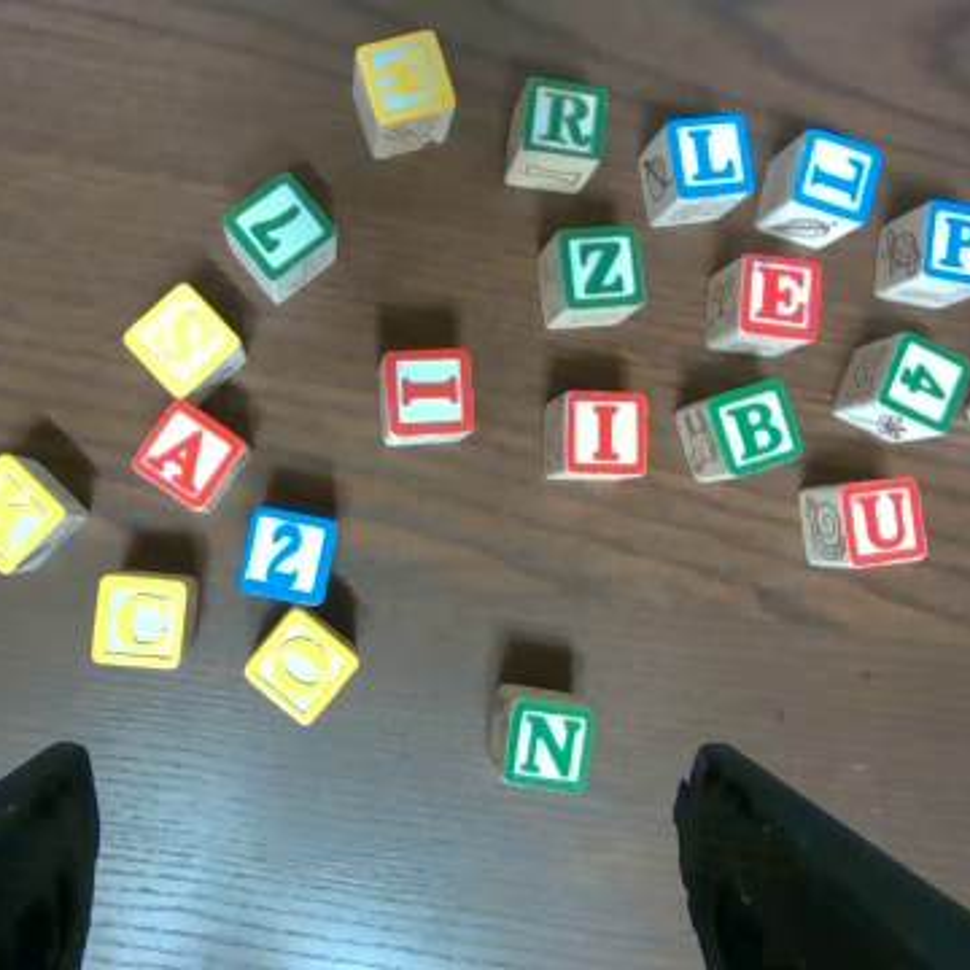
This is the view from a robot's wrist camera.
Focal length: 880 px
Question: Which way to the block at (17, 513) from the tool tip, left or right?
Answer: left

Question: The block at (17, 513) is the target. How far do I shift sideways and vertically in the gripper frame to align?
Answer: left 12.3 cm, down 6.6 cm

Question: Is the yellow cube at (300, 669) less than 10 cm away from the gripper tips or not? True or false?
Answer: false

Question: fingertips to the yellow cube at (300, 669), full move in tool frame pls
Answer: left 2.7 cm, down 11.7 cm, forward 17.2 cm

